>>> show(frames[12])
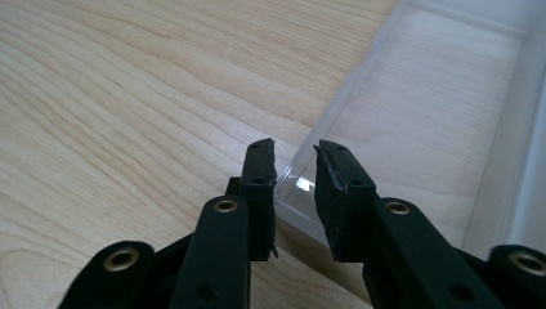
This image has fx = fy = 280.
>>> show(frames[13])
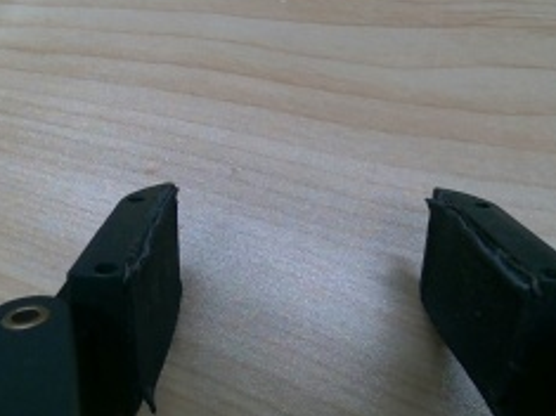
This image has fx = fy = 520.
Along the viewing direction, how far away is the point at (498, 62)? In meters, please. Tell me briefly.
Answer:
It's 0.145 metres away.
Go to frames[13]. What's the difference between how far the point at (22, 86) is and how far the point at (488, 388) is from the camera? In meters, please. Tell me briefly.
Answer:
by 0.060 metres
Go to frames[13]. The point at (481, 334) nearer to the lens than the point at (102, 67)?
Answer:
Yes.
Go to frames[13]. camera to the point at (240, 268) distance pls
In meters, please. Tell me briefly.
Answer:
Close to 0.112 metres.
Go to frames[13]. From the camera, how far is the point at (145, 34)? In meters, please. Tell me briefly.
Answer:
It's about 0.145 metres away.
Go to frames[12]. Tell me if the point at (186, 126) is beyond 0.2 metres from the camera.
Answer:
No.
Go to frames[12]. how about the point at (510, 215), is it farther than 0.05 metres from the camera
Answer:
Yes.
